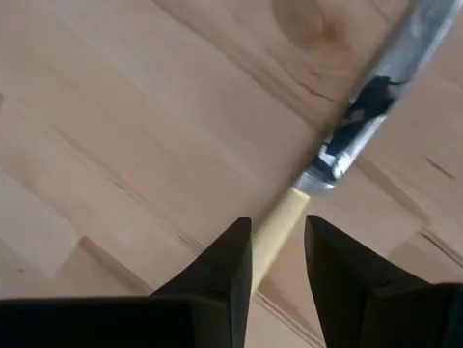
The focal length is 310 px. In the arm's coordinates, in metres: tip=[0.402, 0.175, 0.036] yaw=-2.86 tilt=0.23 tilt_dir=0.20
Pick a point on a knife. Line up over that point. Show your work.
Knife: at (413, 43)
Spot straight below the gripper: (288, 187)
Error right in the picture ≈ 0.044 m
Error up in the picture ≈ 0.061 m
Picture right, in the arm's axes = (cos(yaw), sin(yaw)) = (cos(-2.86), sin(-2.86)) = (-0.961, -0.278)
Picture up, in the arm's axes = (-sin(yaw), cos(yaw)) = (0.278, -0.961)
Move = error right * picture right + error up * picture up = 0.044 * (-0.961, -0.278) + 0.061 * (0.278, -0.961) = (-0.025, -0.071) m
New position = tip + move = (0.402, 0.175) + (-0.025, -0.071) = (0.377, 0.104) m
Distance to move = sqrt((-0.025)^2 + (-0.071)^2) = 0.075 m
Lined up before the move (within 0.02 m)? 0.075 >= 0.02, so no
